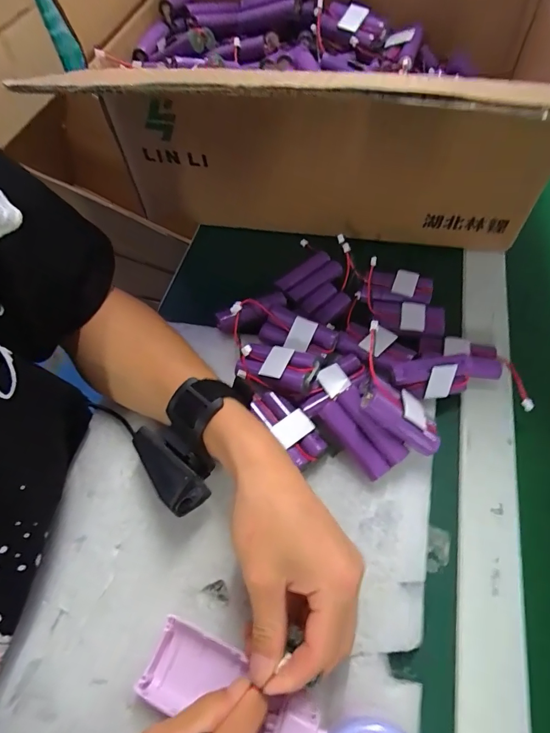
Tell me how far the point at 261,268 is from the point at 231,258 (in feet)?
0.120

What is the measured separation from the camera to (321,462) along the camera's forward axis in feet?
1.054

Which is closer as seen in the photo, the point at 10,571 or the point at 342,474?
the point at 10,571

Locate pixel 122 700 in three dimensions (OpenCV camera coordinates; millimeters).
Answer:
(-94, 207, 250)

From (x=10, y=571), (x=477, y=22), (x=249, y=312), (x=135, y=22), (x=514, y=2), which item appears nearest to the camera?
(x=10, y=571)

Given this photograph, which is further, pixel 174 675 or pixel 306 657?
pixel 174 675

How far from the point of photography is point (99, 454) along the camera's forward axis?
1.079ft

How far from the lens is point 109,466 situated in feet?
1.057

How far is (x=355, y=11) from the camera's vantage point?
16.47 inches

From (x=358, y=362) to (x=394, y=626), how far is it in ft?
0.624

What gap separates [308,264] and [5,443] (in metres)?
0.303

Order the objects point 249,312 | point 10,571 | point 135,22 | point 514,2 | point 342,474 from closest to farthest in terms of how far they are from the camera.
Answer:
point 10,571 → point 342,474 → point 249,312 → point 135,22 → point 514,2

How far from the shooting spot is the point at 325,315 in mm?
376

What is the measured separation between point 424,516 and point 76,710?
25.4cm

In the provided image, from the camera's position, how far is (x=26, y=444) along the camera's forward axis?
0.803 ft

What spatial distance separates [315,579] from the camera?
0.212m

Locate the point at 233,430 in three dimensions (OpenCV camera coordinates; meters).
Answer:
(-0.027, 0.041, 0.260)

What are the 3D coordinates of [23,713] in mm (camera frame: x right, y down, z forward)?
(-153, 211, 246)

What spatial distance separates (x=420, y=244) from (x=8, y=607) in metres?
0.465

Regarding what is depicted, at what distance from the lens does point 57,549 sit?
0.289 metres

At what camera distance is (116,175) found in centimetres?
85.5

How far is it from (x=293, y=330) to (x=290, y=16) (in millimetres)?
337

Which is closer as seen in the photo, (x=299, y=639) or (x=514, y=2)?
(x=299, y=639)
